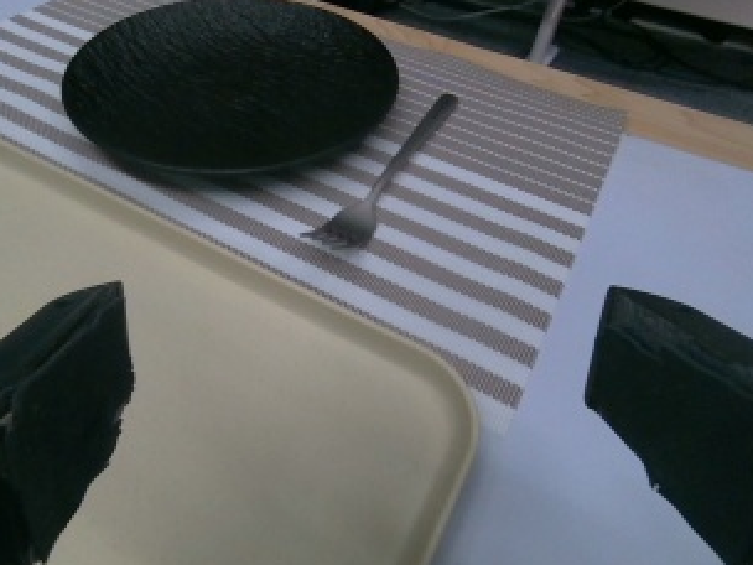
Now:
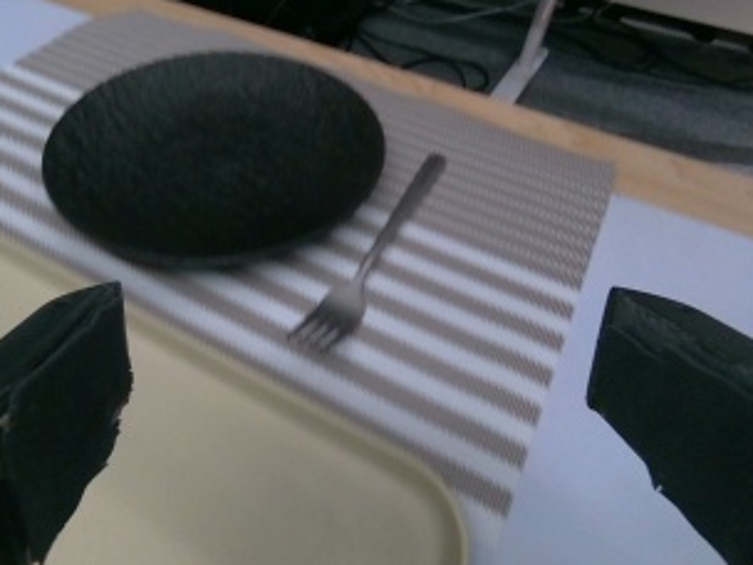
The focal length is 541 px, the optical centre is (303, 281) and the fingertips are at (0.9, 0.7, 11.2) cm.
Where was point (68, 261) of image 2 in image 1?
[85, 176]
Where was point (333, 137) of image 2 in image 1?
[346, 74]
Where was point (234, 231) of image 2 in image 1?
[248, 154]
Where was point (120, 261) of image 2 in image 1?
[137, 178]
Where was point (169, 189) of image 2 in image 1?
[185, 116]
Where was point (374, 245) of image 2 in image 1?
[385, 171]
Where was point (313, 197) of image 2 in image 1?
[326, 125]
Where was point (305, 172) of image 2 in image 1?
[319, 104]
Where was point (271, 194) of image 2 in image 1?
[285, 123]
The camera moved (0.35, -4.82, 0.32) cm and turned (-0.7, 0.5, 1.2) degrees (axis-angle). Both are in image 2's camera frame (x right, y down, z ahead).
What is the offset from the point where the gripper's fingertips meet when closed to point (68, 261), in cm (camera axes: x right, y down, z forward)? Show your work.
Match in image 1: (85, 176)
Lens distortion: small
With the camera's turn undone = (85, 176) rotated by (0.7, -0.5, -1.2) degrees = (77, 173)
Shift in y = 173 - 261 = -88 px
Pixels from centre = 173 - 281 = -108 px
Depth = (focal length * move down - pixels from centre * move ahead) / shift = (541 * (-4.82) - (-108) * 0.32) / (-88) = (-2607.62 - (-34.56)) / (-88) = -2573.06 / (-88) = 29.2 cm
Right of the camera = (x - centre x) * depth / focal length = (68 - 303) * 29.2 / 541 = -12.7 cm
Down from the camera = (y - centre y) * depth / focal length = (261 - 281) * 29.2 / 541 = -1.1 cm
From the fingertips = (right, down, depth) - fingertips = (-12.7, -1.1, 29.2) - (0.9, 0.7, 11.2) = (-13.6, -1.8, 18.0) cm
Between the fingers? no
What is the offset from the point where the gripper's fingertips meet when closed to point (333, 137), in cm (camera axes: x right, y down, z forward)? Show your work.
Match in image 1: (346, 74)
Lens distortion: small
With the camera's turn undone = (346, 74) rotated by (0.7, -0.5, -1.2) degrees = (337, 66)
Shift in y = 66 - 137 = -71 px
Pixels from centre = 66 - 281 = -215 px
Depth = (focal length * move down - pixels from centre * move ahead) / shift = (541 * (-4.82) - (-215) * 0.32) / (-71) = (-2607.62 - (-68.8)) / (-71) = -2538.82 / (-71) = 35.8 cm
Right of the camera = (x - centre x) * depth / focal length = (333 - 303) * 35.8 / 541 = 2.0 cm
Down from the camera = (y - centre y) * depth / focal length = (137 - 281) * 35.8 / 541 = -9.5 cm
From the fingertips = (right, down, depth) - fingertips = (2.0, -9.5, 35.8) - (0.9, 0.7, 11.2) = (1.1, -10.2, 24.6) cm
Between the fingers? no
